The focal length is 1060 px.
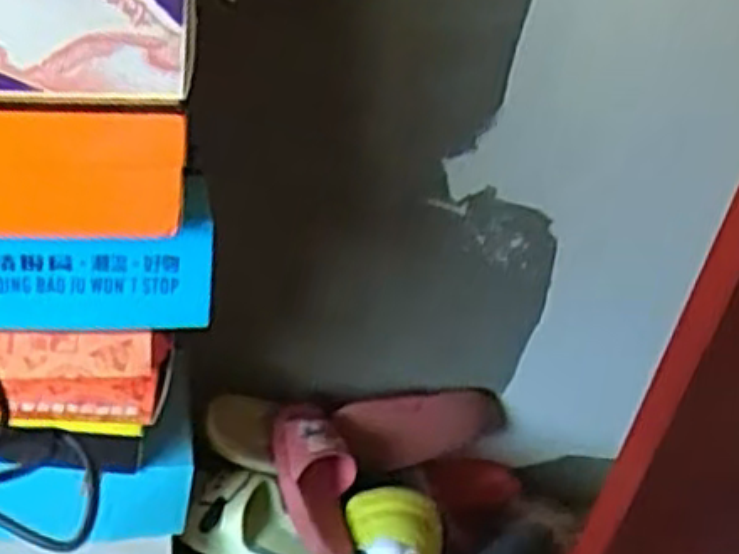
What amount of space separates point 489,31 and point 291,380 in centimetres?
59.6

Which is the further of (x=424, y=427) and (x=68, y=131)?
(x=424, y=427)

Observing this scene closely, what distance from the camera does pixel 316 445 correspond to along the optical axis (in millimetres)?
1312

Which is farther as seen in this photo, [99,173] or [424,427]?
[424,427]

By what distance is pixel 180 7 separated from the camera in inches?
31.19

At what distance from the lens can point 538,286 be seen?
4.622 feet

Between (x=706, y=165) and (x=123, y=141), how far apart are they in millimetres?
782

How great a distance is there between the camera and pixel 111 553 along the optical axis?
1195 millimetres

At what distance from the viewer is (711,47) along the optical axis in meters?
1.243

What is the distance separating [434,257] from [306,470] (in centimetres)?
31.0

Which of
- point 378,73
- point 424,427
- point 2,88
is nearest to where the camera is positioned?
point 2,88

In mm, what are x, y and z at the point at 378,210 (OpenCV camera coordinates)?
(9, -78, 1301)

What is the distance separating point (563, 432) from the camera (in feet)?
5.379

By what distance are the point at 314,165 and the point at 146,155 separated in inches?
17.68

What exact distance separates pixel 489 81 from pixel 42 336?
52.9 cm

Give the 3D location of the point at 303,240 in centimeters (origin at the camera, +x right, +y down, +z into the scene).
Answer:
(-8.5, -4.5, 135.3)

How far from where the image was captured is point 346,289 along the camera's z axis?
139.5cm

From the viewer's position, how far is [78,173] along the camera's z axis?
829mm

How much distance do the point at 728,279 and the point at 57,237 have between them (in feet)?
1.871

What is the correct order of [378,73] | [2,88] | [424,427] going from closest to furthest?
[2,88] → [378,73] → [424,427]

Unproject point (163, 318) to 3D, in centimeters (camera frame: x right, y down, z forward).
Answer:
(-19.1, 3.8, 97.4)

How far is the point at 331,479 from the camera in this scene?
1333mm
